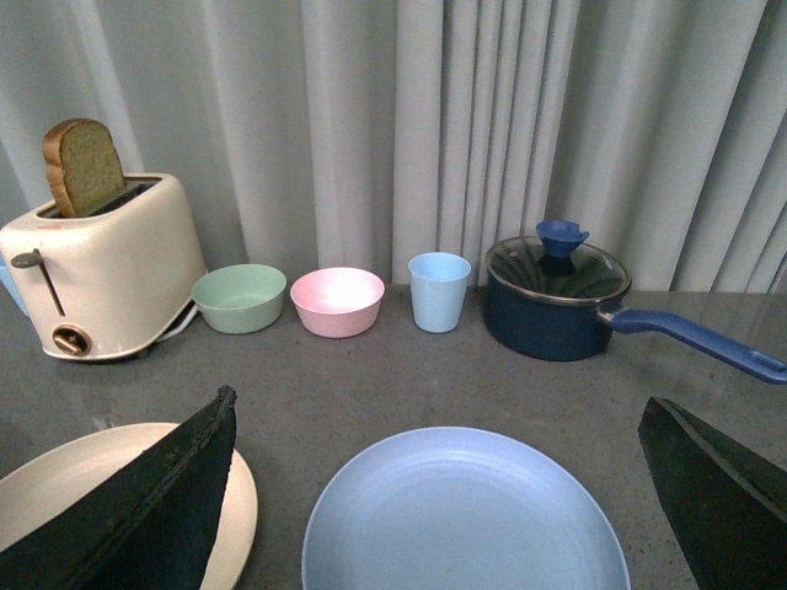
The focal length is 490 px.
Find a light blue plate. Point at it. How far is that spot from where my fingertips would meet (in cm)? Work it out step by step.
Where the fingertips would meet: at (432, 410), depth ~ 10.0 cm
Light blue plate: at (466, 518), depth ~ 38.2 cm
Forward = object depth - fingertip depth = 38.2 - 10.0 = 28.2 cm
Right of the fingertips ~ 4.9 cm
Down from the fingertips ~ 14.8 cm
Distance = sqrt(forward**2 + right**2 + down**2) = sqrt(28.2**2 + 4.9**2 + 14.8**2) = 32.2 cm
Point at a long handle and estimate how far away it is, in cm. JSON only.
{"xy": [695, 341], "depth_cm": 45.1}
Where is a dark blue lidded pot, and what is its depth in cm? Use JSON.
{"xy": [556, 296], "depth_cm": 52.0}
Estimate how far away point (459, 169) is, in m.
0.61
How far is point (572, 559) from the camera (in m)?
0.35
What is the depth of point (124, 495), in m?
0.07
